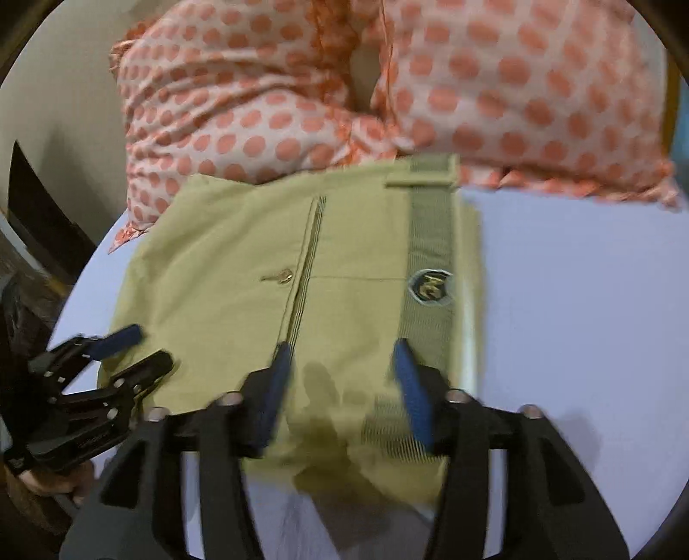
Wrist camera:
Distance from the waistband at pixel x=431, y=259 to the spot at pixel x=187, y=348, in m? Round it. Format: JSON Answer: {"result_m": 0.18}
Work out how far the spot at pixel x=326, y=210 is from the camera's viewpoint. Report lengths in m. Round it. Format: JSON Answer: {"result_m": 0.19}
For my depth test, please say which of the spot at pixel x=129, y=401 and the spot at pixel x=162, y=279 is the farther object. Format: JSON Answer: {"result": "spot at pixel x=162, y=279"}
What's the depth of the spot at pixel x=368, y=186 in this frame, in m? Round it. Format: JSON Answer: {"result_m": 0.19}
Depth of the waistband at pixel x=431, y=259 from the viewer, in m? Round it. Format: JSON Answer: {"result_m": 0.15}
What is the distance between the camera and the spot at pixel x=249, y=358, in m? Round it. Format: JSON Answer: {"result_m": 0.15}
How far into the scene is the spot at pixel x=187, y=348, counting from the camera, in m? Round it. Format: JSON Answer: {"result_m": 0.17}
